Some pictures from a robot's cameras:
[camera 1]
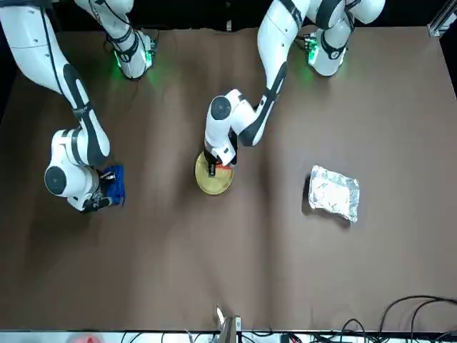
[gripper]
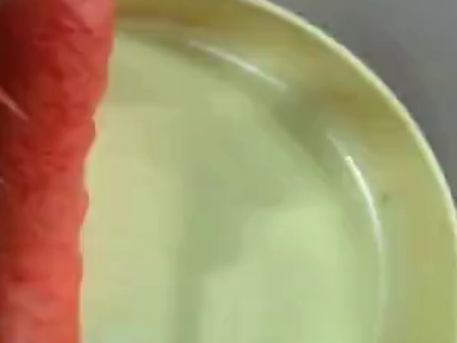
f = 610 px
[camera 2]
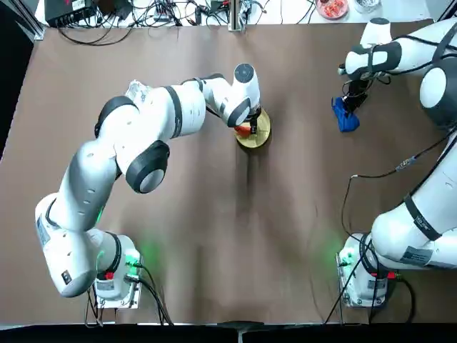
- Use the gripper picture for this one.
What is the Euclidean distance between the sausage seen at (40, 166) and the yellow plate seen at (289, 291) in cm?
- ~8.5 cm
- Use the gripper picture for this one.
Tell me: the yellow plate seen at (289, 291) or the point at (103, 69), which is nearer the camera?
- The point at (103, 69)
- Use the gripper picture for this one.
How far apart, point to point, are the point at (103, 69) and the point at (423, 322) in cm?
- ~11.0 cm
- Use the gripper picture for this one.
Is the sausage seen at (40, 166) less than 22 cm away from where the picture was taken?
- Yes
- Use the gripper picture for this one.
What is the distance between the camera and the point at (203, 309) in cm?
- ~16.3 cm
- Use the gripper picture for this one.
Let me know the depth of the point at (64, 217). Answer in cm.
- ~11.4 cm
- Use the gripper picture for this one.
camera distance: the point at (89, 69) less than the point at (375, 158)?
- Yes
